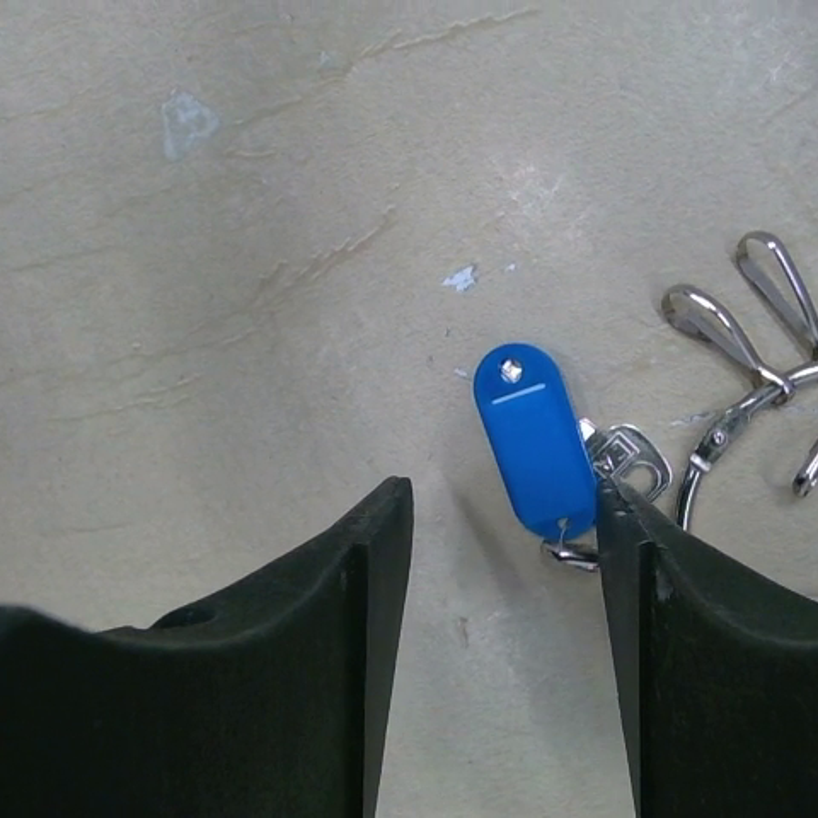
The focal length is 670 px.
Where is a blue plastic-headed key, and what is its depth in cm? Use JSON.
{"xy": [534, 440], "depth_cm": 15.8}
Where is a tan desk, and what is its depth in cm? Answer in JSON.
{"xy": [208, 256], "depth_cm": 17.8}
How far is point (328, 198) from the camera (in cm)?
17.0
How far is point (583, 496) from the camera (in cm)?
15.8
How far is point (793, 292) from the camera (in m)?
0.150
